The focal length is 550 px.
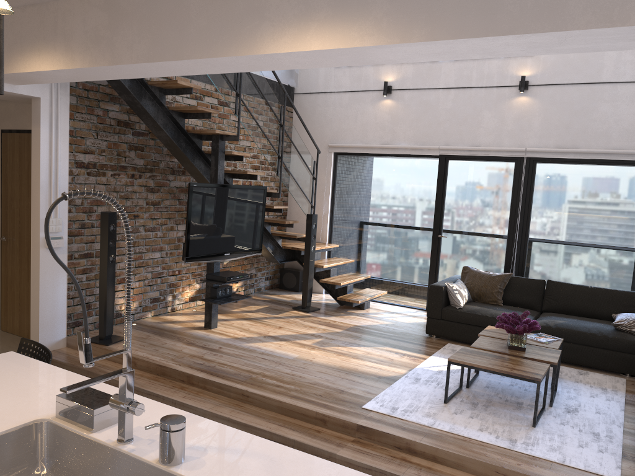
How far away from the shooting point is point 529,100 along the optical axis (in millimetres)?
6428

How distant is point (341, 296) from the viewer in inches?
274

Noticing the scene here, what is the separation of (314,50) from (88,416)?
190 cm

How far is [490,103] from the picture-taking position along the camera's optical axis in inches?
262

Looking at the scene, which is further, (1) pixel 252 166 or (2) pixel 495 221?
(1) pixel 252 166

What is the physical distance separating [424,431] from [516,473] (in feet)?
2.11

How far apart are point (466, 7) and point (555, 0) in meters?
0.35

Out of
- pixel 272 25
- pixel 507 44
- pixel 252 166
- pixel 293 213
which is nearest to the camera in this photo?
pixel 507 44

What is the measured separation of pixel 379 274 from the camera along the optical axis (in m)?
7.60

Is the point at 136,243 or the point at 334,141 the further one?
the point at 334,141

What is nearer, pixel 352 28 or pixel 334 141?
pixel 352 28

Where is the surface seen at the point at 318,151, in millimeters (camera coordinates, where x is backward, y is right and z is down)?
(-6813, 12, -1177)

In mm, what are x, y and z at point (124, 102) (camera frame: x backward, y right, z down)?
(-5451, -1909, -1427)

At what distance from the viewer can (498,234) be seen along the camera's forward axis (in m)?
6.78

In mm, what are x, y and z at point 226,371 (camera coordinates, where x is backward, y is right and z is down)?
(-4512, -751, 1027)

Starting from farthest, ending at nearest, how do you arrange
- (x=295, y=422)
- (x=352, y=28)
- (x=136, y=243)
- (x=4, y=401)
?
(x=136, y=243) → (x=295, y=422) → (x=352, y=28) → (x=4, y=401)

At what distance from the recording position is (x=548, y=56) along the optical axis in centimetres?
629

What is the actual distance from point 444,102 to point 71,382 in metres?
5.86

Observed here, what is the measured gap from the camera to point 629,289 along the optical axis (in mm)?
6117

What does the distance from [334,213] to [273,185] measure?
0.97 m

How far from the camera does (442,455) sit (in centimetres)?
339

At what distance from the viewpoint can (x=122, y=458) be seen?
68.0 inches

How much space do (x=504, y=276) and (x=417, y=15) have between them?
430 centimetres
